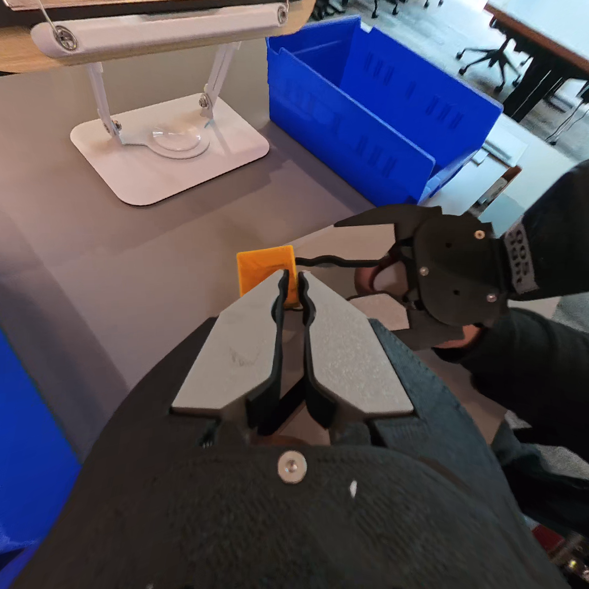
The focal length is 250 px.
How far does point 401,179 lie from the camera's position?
0.311 m

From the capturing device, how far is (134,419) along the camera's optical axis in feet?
0.203

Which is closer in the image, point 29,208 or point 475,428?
point 475,428

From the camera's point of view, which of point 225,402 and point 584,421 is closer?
point 225,402

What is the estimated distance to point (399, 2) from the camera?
3.013 metres

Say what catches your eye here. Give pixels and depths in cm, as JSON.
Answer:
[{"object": "table", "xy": [159, 255], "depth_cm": 27.4}, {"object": "stand", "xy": [169, 149], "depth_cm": 33.3}, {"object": "bin", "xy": [366, 127], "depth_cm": 30.1}]

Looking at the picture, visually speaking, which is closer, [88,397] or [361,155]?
[88,397]

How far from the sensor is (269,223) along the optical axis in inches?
12.66

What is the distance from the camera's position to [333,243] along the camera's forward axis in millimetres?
168

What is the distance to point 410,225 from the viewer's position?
0.546 ft

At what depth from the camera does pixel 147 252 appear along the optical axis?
273mm

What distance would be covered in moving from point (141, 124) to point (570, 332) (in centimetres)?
56.2

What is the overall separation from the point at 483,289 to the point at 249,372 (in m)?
0.156

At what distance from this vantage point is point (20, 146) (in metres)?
0.301

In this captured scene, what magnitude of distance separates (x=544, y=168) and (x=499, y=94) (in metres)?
2.917

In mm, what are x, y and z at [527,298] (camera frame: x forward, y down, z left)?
(142, 2, -134)

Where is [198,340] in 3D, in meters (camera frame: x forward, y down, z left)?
(0.085, 0.016, 0.033)

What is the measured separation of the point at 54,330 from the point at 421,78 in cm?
58.8
